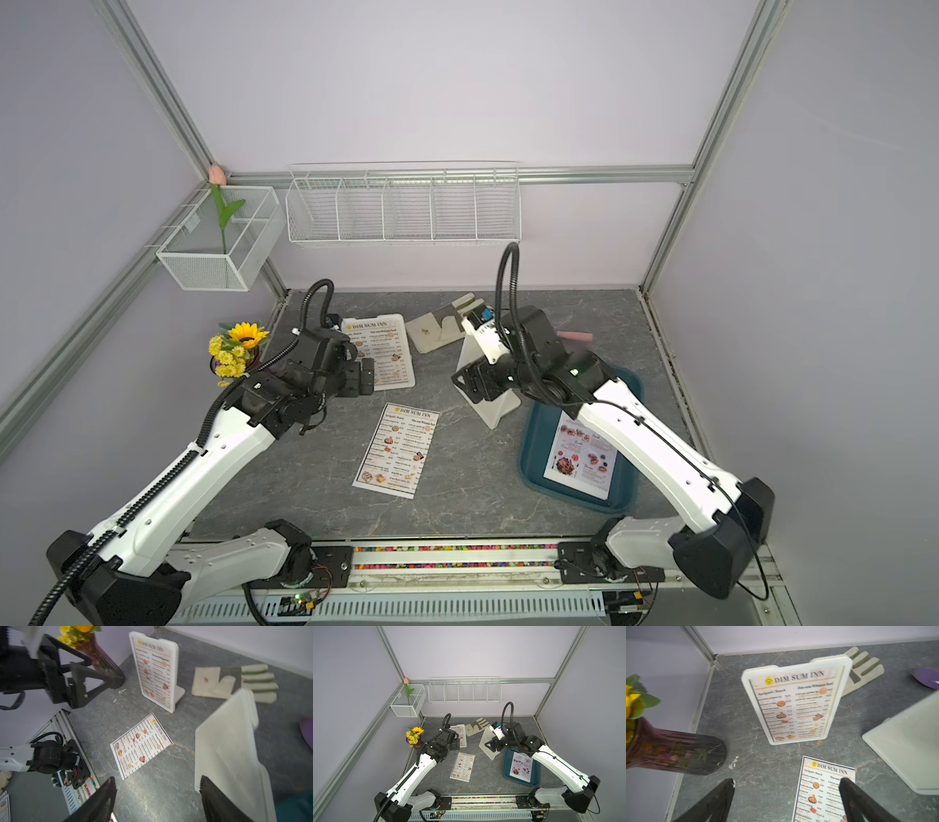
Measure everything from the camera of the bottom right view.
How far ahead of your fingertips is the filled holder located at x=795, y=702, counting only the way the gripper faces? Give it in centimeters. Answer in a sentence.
Counting only the direction the gripper points, the filled holder located at x=795, y=702 is ahead of the jaw tips by 14.3 centimeters.
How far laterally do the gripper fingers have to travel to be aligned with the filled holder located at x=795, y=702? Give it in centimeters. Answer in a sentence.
Laterally, the filled holder located at x=795, y=702 lies away from the gripper tips by 2.2 centimeters to the right.
